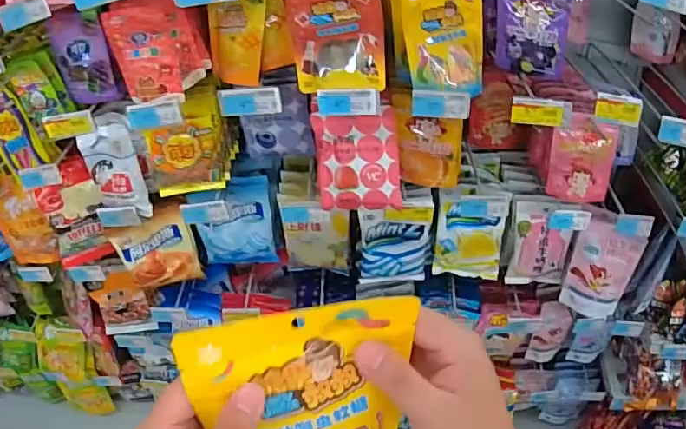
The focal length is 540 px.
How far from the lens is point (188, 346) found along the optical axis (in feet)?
0.860

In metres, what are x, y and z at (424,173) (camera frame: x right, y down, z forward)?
(0.142, -0.073, 0.923)

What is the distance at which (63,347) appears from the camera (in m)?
1.248

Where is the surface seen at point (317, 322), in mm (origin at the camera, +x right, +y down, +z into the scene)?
(-14, 57, 281)

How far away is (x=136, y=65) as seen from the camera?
0.726 m

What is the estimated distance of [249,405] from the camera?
0.906 ft

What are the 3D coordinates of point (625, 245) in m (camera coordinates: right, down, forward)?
(0.541, 0.022, 0.911)

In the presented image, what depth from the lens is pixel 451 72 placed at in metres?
0.748

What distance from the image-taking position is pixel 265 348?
0.275m

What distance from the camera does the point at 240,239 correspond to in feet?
3.443

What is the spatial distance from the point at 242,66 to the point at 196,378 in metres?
0.614

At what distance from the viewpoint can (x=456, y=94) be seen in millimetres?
731

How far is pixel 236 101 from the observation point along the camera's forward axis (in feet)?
2.393
